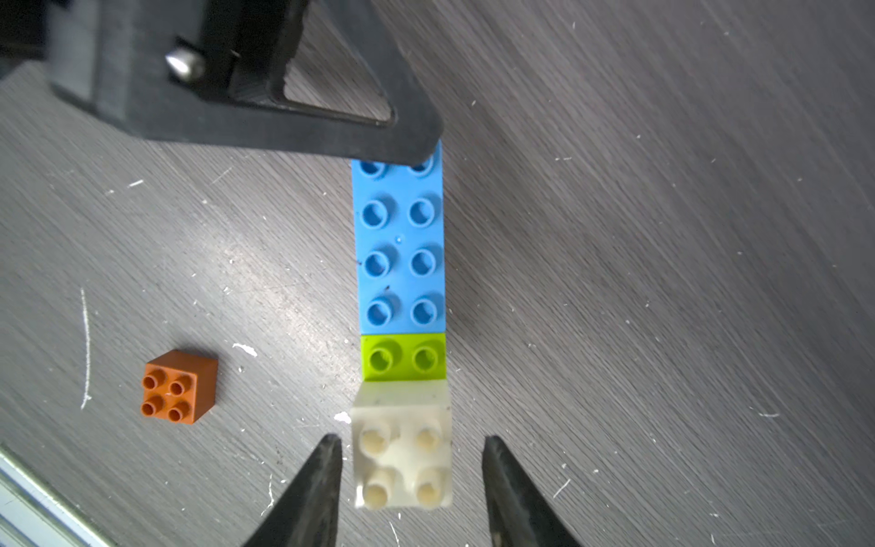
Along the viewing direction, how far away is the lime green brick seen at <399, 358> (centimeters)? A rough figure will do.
11 centimeters
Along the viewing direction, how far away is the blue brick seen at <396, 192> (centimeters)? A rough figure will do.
10 centimeters
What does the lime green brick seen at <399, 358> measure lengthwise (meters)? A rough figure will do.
0.03 meters
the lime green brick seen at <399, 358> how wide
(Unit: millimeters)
15 millimeters
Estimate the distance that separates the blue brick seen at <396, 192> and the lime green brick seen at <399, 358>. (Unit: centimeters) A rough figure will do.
5 centimeters
